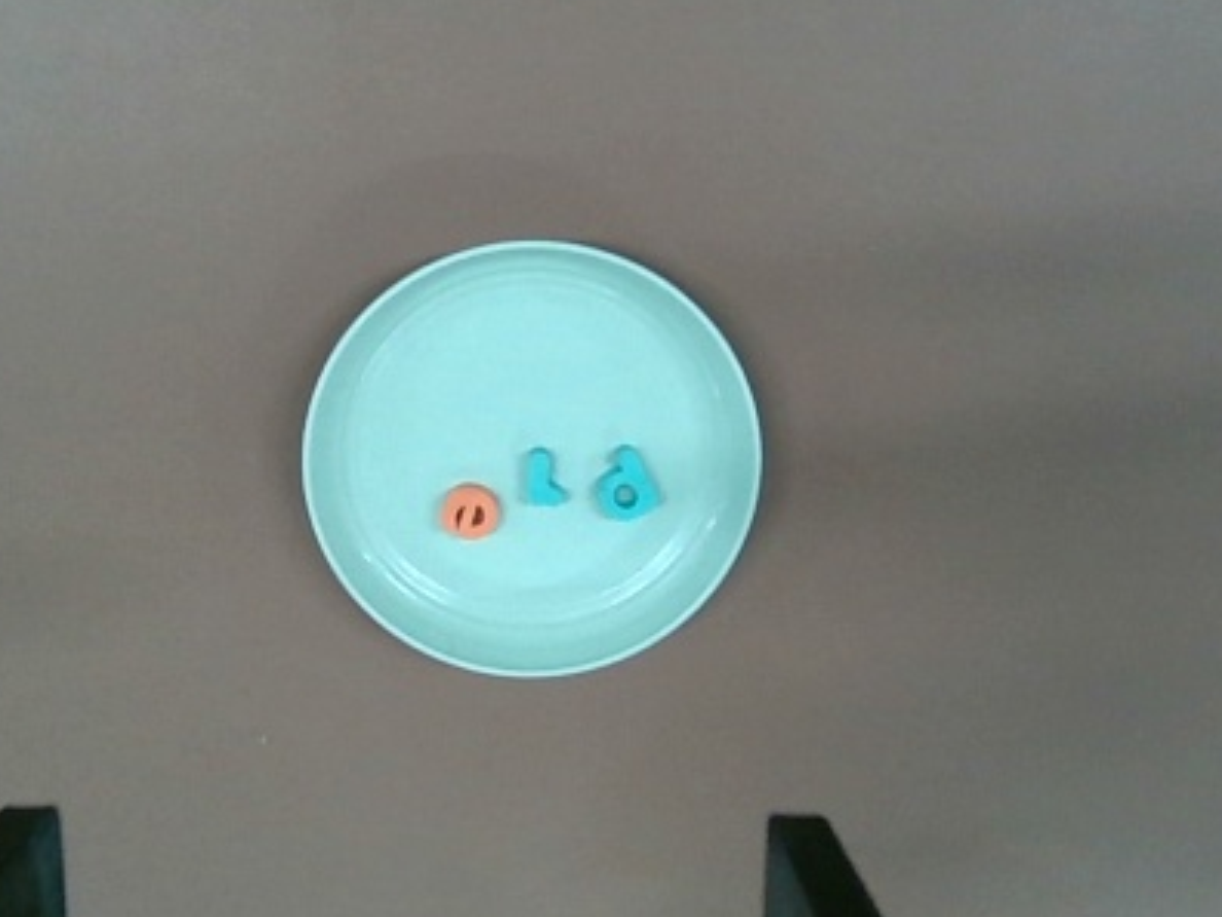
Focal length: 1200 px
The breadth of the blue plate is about 19.9 cm.
